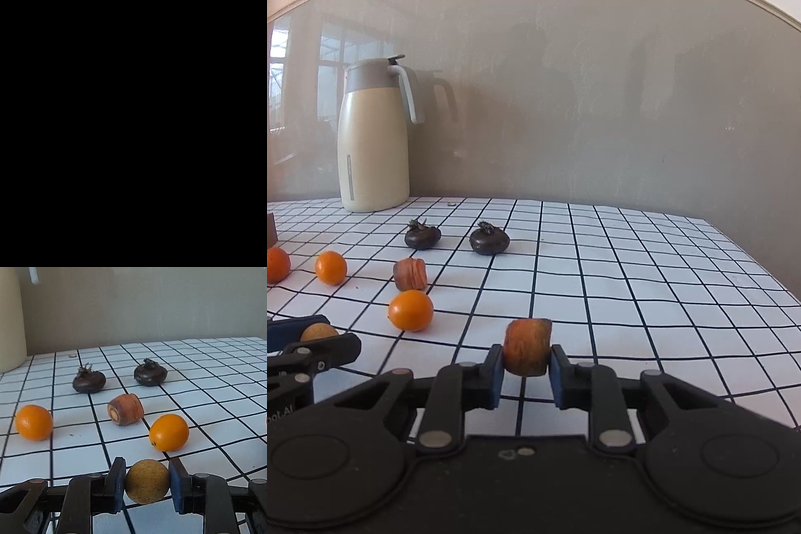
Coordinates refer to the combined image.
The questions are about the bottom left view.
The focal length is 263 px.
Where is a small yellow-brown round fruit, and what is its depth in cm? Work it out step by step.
Pixel: (147, 481)
Endpoints: (145, 459), (148, 504)
Span in pixels = √((148 - 145)² + (504 - 459)²) = 45 px
Physical span ≈ 2.3 cm
Depth = focal length · physical span / span in pixels = 263 · 2.3 / 45 = 13.4 cm
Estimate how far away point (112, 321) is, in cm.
56.5
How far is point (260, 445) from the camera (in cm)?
22.4
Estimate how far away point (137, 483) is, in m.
0.124
